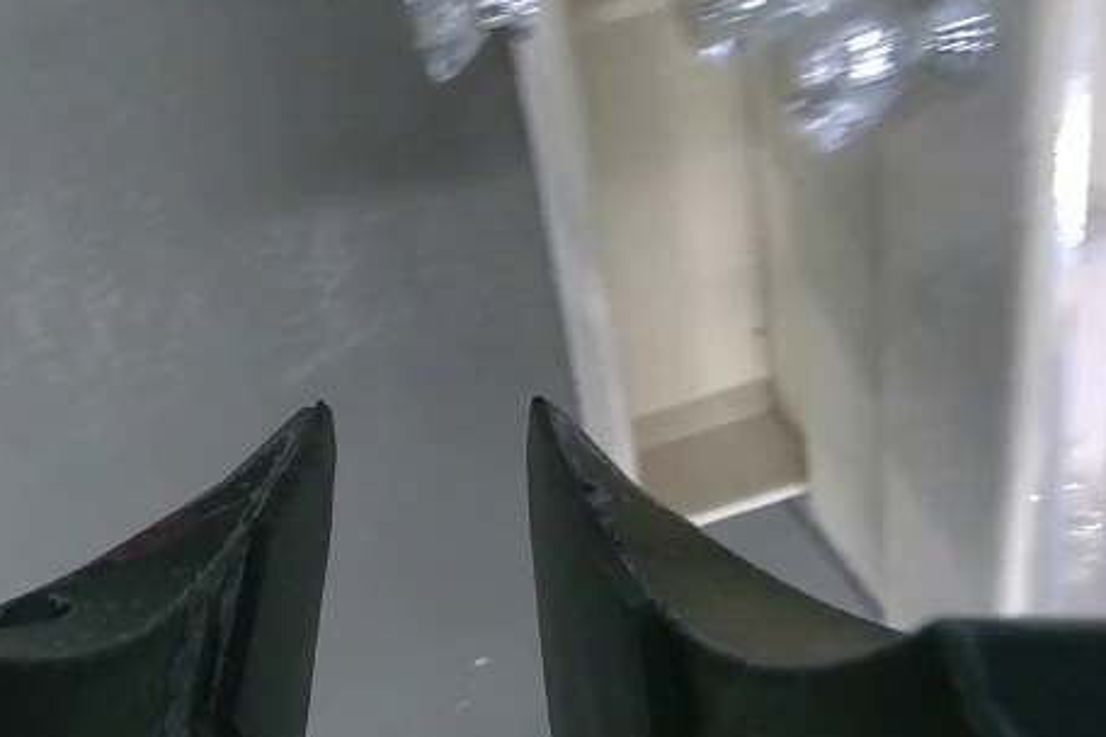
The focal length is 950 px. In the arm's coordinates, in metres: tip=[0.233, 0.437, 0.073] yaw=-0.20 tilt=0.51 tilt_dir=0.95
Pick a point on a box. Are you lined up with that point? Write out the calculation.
Box: pixel (651, 192)
Where the gripper would land: (375, 289)
Offset right in the picture ≈ 0.058 m
Offset up in the picture ≈ 0.019 m
Picture right, in the arm's axes = (cos(yaw), sin(yaw)) = (cos(-0.20), sin(-0.20)) = (0.980, -0.199)
Picture up, in the arm's axes = (-sin(yaw), cos(yaw)) = (0.199, 0.980)
Move = offset right × picture right + offset up × picture up = 0.058 × (0.980, -0.199) + 0.019 × (0.199, 0.980) = (0.061, 0.007) m
Target = tip + move = (0.233, 0.437) + (0.061, 0.007) = (0.294, 0.444) m
Length of the move = √(0.061² + 0.007²) = 0.061 m
Lined up (within 0.02 m)? 0.061 ≥ 0.02, so no
